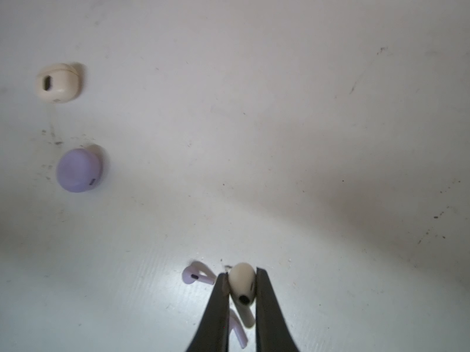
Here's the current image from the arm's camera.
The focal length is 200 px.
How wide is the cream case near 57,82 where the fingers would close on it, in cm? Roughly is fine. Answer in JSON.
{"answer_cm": 6}
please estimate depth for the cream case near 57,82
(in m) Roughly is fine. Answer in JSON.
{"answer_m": 0.26}
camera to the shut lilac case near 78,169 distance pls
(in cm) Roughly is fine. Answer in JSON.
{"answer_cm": 24}
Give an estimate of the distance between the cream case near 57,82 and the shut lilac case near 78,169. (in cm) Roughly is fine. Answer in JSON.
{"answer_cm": 12}
